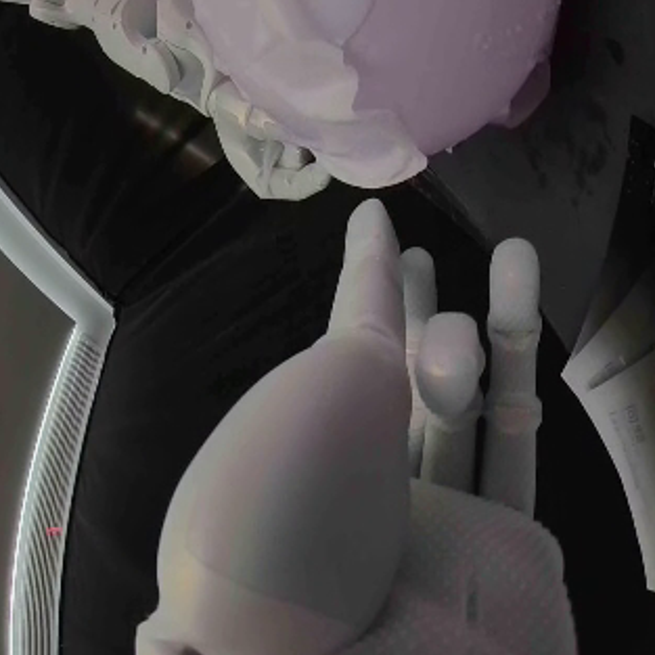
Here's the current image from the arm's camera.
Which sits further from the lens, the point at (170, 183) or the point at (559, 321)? That would be the point at (170, 183).
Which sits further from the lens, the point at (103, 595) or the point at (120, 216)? That would be the point at (120, 216).
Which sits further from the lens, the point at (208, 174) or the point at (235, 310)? That would be the point at (208, 174).
